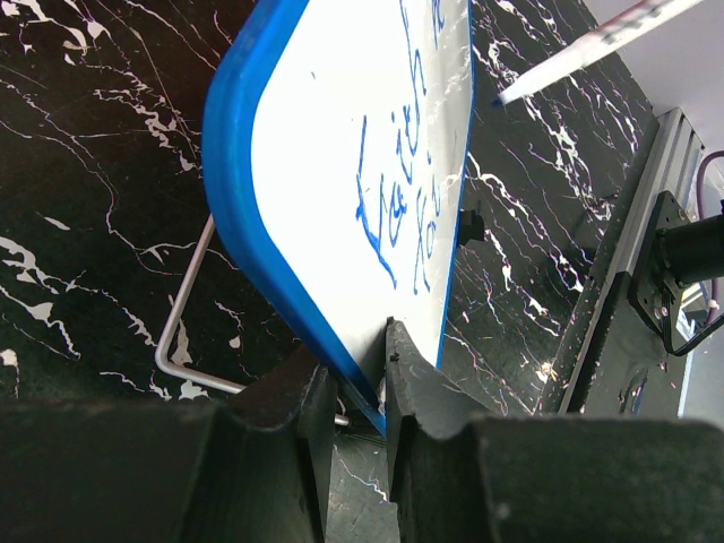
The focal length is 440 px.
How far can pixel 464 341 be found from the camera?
1.003 feet

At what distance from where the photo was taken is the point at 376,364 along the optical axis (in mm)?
130

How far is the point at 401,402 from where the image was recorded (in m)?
0.081

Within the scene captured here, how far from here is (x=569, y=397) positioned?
361mm

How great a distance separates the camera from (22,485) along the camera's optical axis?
2.9 cm

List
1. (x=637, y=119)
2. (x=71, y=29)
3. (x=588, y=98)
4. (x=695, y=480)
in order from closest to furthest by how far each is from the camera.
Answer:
(x=695, y=480) < (x=71, y=29) < (x=588, y=98) < (x=637, y=119)

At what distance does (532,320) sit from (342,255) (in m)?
0.287

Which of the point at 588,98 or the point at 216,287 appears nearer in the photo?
the point at 216,287

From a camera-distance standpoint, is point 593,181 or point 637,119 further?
point 637,119

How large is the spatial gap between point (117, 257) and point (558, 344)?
323 millimetres

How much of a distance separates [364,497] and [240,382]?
9.3 centimetres

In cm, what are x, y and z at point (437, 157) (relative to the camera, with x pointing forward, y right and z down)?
(21.1, 3.5, -5.6)

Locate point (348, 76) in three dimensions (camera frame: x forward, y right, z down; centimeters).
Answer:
(10.1, -0.3, -4.6)

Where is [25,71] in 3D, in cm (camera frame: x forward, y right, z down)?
(20.1, -15.6, -9.4)

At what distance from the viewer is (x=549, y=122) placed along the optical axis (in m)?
0.445

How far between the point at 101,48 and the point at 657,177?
0.604m

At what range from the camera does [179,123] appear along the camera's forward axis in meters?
0.234

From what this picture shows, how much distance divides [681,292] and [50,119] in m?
0.568

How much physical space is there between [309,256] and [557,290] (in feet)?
1.130

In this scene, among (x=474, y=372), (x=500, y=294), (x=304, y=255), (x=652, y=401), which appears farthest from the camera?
(x=652, y=401)

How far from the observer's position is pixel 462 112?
10.68 inches

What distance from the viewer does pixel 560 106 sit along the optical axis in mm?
467

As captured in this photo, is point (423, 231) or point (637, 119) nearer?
point (423, 231)
